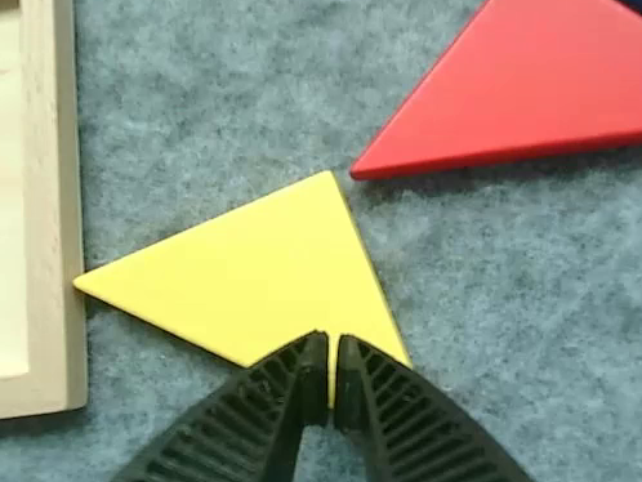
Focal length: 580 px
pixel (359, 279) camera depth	12.9 cm
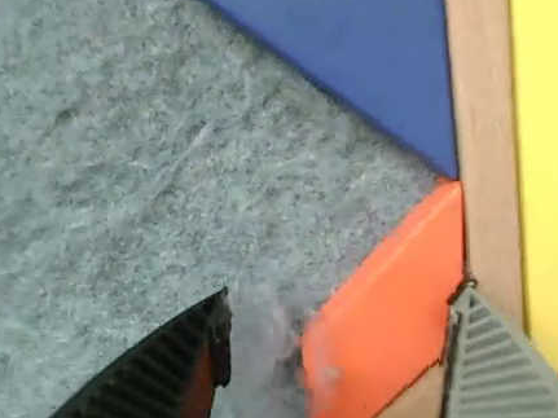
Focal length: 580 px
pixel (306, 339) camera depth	13.7 cm
